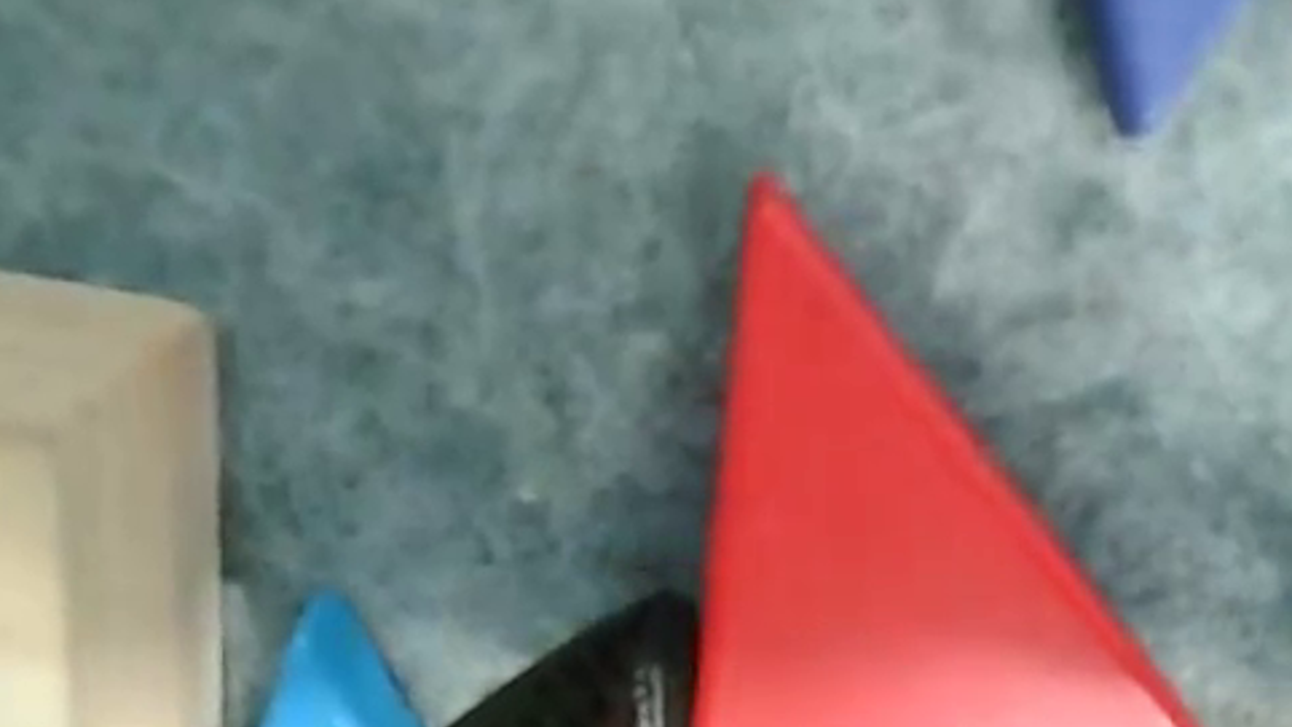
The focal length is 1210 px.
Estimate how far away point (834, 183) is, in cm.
10.0
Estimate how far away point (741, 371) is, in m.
0.097
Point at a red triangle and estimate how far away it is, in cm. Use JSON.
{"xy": [931, 714], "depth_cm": 10.6}
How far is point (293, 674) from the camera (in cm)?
11.0
